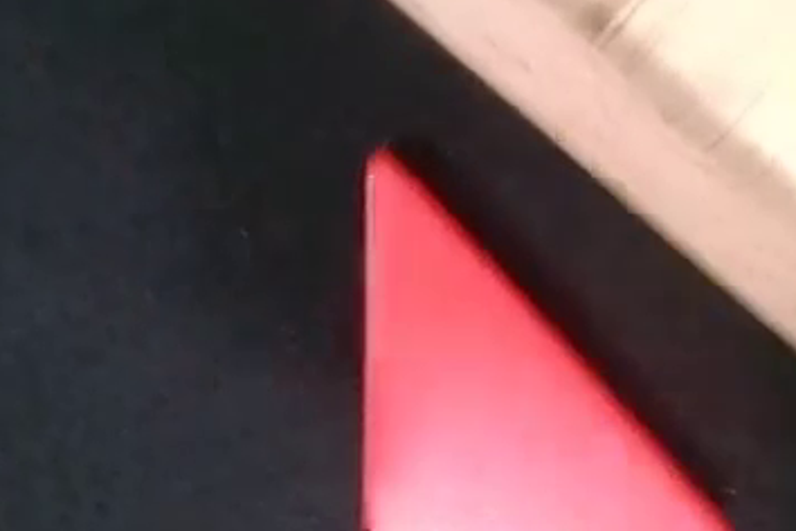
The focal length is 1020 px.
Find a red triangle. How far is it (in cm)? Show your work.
Location: (493, 500)
Edge pixels: (363, 477), (691, 480)
Apparent span = sqrt((691 - 363)**2 + (480 - 477)**2) = 328 px
Actual span ~ 4.3 cm
Distance from the camera = focal length * actual span / apparent span = 1020 * 4.3 / 328 = 13.4 cm
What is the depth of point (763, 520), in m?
0.140
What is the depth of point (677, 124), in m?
0.119
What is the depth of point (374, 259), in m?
0.128
